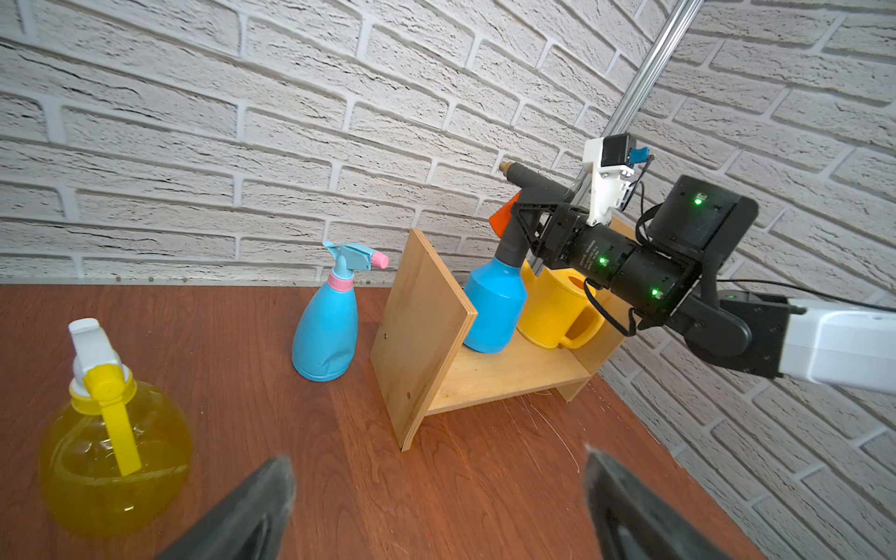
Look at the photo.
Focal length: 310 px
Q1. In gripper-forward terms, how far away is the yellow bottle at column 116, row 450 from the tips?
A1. roughly 6.8 centimeters

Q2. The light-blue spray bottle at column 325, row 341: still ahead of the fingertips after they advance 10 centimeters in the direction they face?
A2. yes

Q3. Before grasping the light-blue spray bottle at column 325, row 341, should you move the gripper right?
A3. no

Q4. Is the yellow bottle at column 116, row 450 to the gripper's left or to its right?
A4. left

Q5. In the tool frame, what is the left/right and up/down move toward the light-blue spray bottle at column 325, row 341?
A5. 14.8 centimeters left, 15.0 centimeters down

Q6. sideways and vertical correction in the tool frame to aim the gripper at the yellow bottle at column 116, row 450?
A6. 19.9 centimeters left, 8.1 centimeters down

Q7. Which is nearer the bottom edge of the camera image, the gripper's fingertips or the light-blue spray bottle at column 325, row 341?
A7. the gripper's fingertips

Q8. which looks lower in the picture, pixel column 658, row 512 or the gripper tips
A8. pixel column 658, row 512

